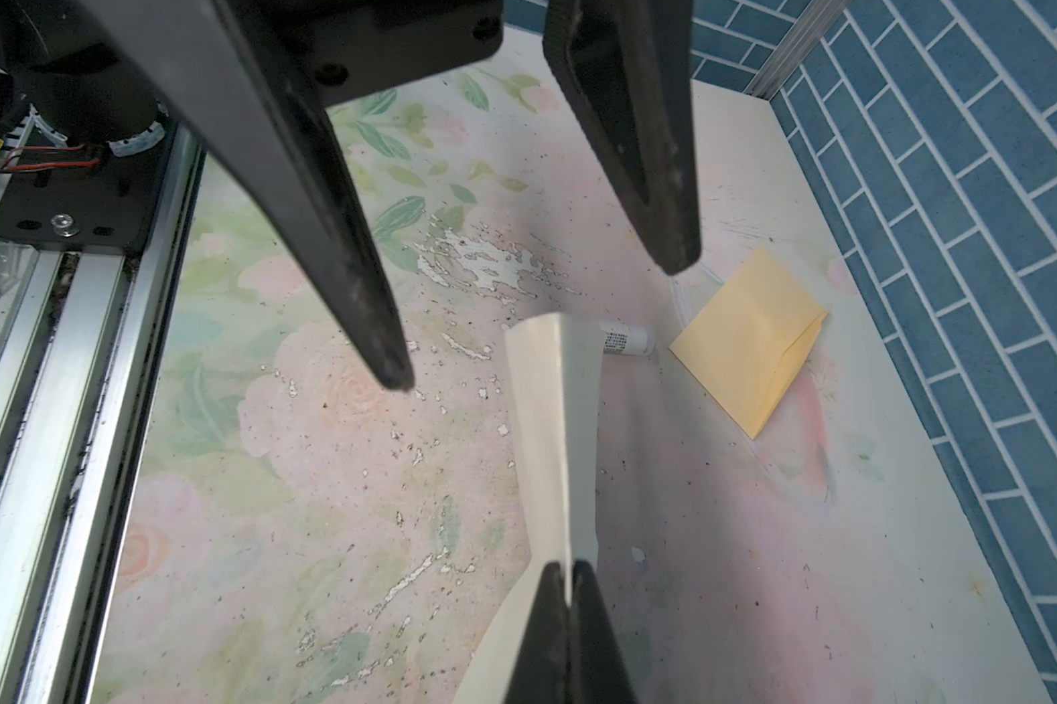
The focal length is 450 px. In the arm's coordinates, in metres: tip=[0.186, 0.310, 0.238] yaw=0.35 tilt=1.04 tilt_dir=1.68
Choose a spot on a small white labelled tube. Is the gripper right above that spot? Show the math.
Small white labelled tube: at (628, 339)
Spot straight below the gripper: (418, 602)
Gap right in the image: about 0.146 m
Gap up in the image: about 0.184 m
Image right, in the arm's axes = (cos(yaw), sin(yaw)) = (cos(0.35), sin(0.35)) = (0.939, 0.343)
Image up, in the arm's axes = (-sin(yaw), cos(yaw)) = (-0.343, 0.939)
Move = gap right * image right + gap up * image up = 0.146 * (0.939, 0.343) + 0.184 * (-0.343, 0.939) = (0.074, 0.223) m
Goal = tip + move = (0.186, 0.310) + (0.074, 0.223) = (0.260, 0.533) m
Length of the move = sqrt(0.074^2 + 0.223^2) = 0.235 m
Lined up (within 0.02 m)? 0.235 >= 0.02, so no
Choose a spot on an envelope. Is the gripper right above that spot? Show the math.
Envelope: at (750, 337)
Spot straight below the gripper: (418, 602)
Gap right in the image: about 0.307 m
Gap up in the image: about 0.228 m
Image right, in the arm's axes = (cos(yaw), sin(yaw)) = (cos(0.35), sin(0.35)) = (0.939, 0.343)
Image up, in the arm's axes = (-sin(yaw), cos(yaw)) = (-0.343, 0.939)
Move = gap right * image right + gap up * image up = 0.307 * (0.939, 0.343) + 0.228 * (-0.343, 0.939) = (0.210, 0.319) m
Goal = tip + move = (0.186, 0.310) + (0.210, 0.319) = (0.396, 0.629) m
Length of the move = sqrt(0.210^2 + 0.319^2) = 0.382 m
Lined up (within 0.02 m)? 0.382 >= 0.02, so no
